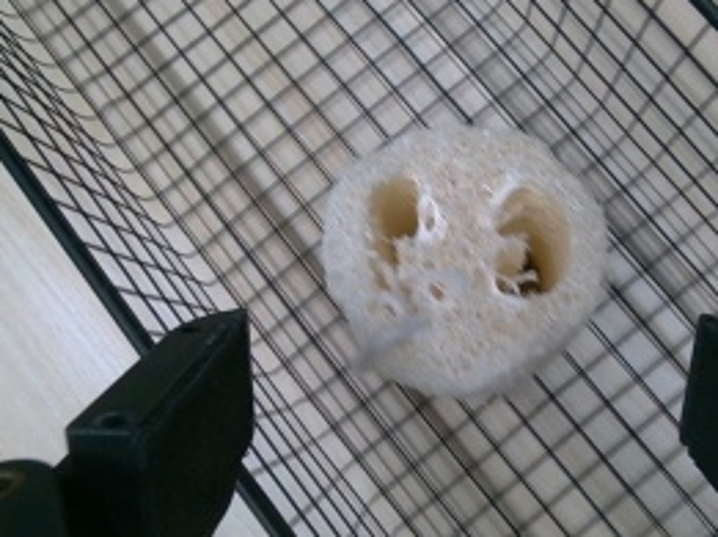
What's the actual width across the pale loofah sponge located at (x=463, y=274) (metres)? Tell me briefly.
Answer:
0.059 m or so.
